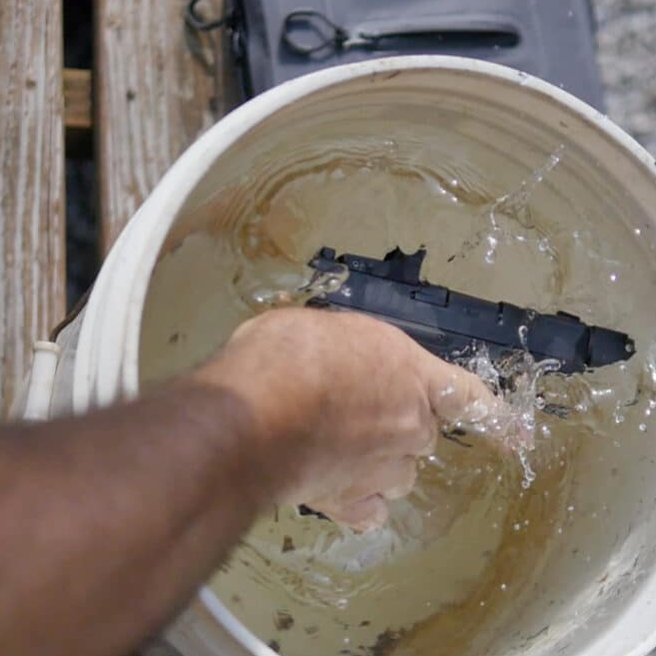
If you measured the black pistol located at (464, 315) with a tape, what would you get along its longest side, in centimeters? Around 16.9 cm long.
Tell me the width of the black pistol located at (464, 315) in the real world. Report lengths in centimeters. I'd put it at 3.5 cm.
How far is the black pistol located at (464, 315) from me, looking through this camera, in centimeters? Around 77.7 cm.
